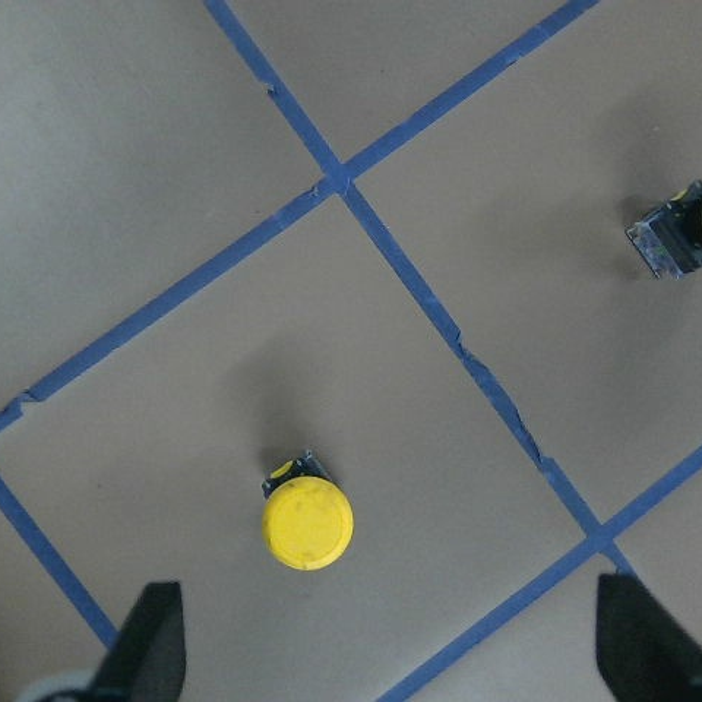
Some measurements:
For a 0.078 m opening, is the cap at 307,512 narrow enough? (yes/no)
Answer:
yes
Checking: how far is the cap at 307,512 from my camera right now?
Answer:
approx. 0.282 m
